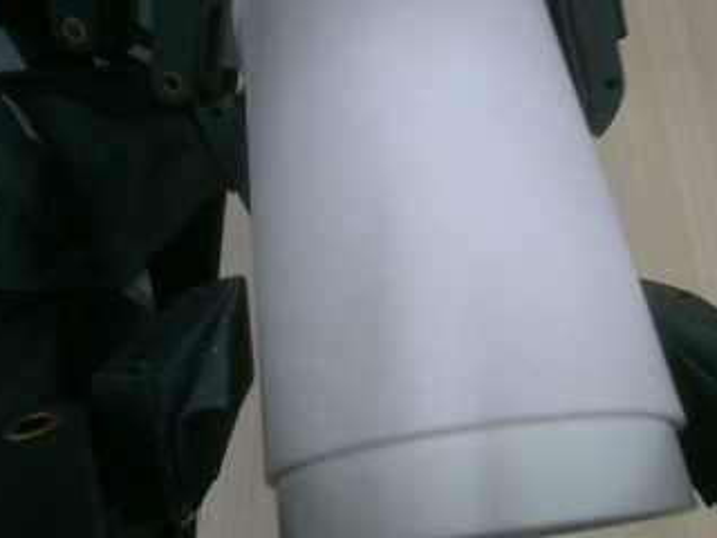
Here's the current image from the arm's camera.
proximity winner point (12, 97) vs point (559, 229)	point (559, 229)
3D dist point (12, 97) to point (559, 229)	36.6 centimetres
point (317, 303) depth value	6.4 centimetres
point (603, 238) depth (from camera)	6.6 centimetres
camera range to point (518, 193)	6.3 centimetres
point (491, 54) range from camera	7.0 centimetres
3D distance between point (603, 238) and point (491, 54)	3.1 centimetres
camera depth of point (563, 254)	6.2 centimetres
